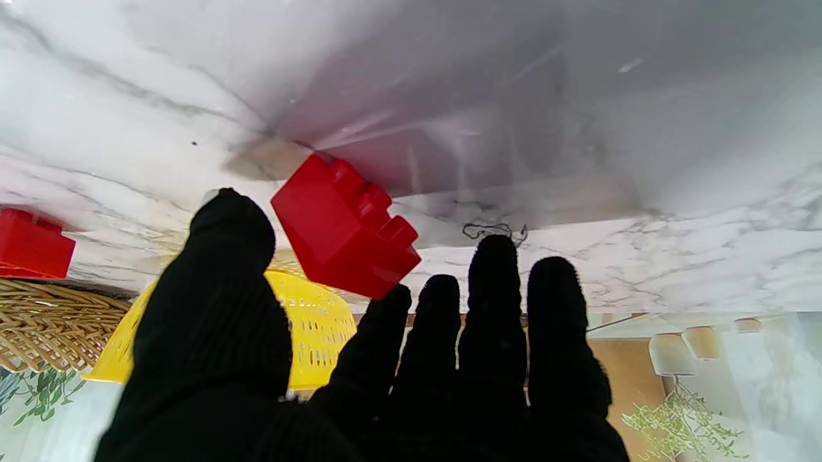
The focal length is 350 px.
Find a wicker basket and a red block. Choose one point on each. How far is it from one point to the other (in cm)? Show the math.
Wicker basket: pixel (58, 319), depth ~ 28.9 cm
Red block: pixel (355, 252), depth ~ 9.0 cm
Difference in the image plane ~ 28.3 cm
Depth difference = 28.9 - 9.0 = 19.9 cm
Distance = sqrt(difference in the image plane**2 + depth difference**2) = sqrt(28.3**2 + 19.9**2) = 34.6 cm
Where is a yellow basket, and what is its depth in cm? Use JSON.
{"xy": [321, 319], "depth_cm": 22.9}
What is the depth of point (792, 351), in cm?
60.2
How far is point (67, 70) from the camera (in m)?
0.070
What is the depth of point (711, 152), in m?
0.090
